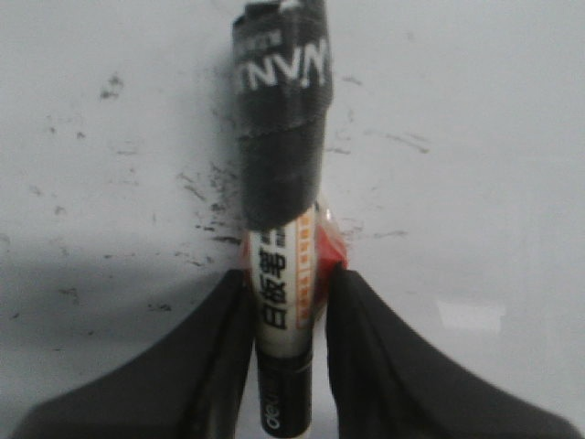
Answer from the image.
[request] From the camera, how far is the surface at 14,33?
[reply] 4.3 inches or so.
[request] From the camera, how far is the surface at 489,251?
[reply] 5.2 inches or so.
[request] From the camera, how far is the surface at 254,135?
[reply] 3.5 inches or so.
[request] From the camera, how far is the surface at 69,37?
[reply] 4.3 inches or so.
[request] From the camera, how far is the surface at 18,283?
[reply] 5.5 inches or so.
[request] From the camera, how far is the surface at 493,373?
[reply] 6.0 inches or so.
